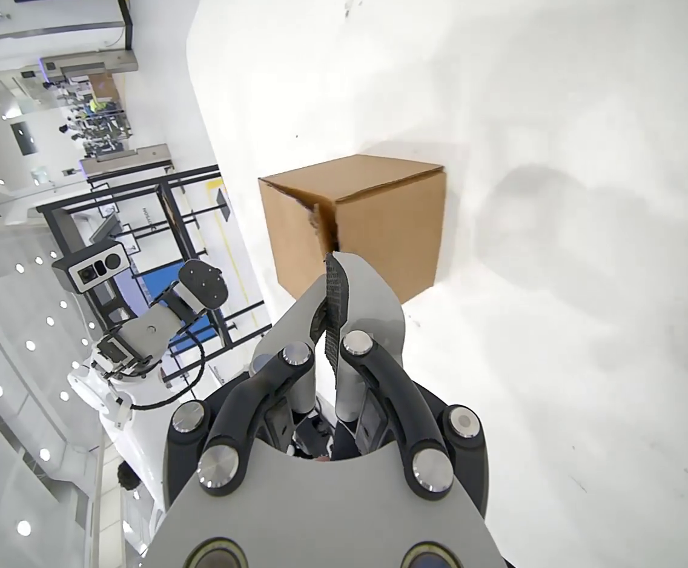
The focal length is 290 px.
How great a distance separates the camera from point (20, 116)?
12.151ft

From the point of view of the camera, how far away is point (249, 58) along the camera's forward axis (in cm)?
27.1

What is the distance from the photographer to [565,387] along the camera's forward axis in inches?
6.29

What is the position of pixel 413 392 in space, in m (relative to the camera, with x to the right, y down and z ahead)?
(0.016, 0.026, 0.071)

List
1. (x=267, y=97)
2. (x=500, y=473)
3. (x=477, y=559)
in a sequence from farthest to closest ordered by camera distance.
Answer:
(x=267, y=97) > (x=500, y=473) > (x=477, y=559)

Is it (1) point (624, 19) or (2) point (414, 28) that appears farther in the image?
(2) point (414, 28)

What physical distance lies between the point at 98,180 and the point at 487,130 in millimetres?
4266

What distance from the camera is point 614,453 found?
0.492 ft

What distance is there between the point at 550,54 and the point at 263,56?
0.249 meters

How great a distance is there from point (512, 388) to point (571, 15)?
195 mm

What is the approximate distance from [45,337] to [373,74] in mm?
6538

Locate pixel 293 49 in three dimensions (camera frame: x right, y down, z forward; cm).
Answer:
(-4.3, -18.8, 21.6)

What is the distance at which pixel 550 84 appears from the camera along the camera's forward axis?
10.7cm

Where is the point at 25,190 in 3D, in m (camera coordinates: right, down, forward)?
(-4.831, -1.387, 3.904)

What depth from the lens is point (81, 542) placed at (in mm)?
3744

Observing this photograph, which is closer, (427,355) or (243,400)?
(243,400)

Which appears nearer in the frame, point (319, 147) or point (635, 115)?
point (635, 115)

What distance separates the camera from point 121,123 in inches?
167.60

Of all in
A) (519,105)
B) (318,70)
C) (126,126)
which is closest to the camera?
(519,105)

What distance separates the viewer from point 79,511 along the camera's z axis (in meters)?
3.917

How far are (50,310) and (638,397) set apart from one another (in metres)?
6.854

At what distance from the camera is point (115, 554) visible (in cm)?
368.5

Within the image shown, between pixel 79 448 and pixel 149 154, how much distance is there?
474.6cm
